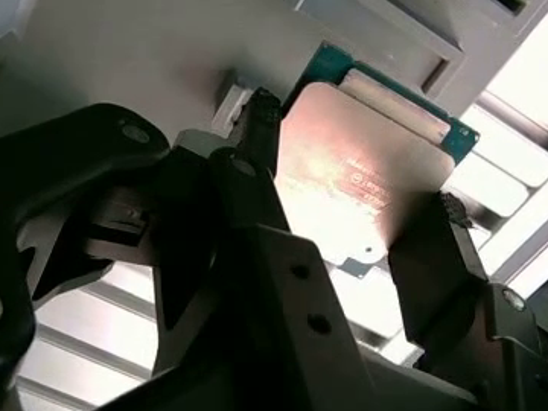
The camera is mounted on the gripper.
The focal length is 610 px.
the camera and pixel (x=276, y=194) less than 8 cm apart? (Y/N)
N

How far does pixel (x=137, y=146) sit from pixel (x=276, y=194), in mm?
roughly 25 mm

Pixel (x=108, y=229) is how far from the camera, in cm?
It's about 10.5 cm away.

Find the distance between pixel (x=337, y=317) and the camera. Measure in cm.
Its depth is about 8.1 cm.

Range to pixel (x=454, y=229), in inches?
That's 5.4 in.

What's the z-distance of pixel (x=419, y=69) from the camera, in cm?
Pixel (x=419, y=69) sits about 19.2 cm away.

